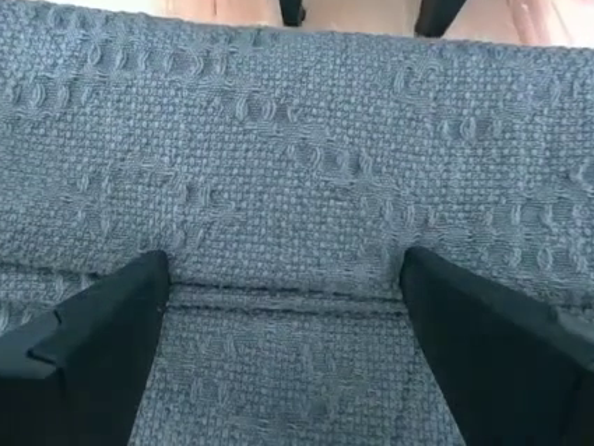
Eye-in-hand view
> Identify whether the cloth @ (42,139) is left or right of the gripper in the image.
left
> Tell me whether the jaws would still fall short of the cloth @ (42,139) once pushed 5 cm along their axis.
No.
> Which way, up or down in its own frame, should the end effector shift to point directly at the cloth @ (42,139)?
Up.
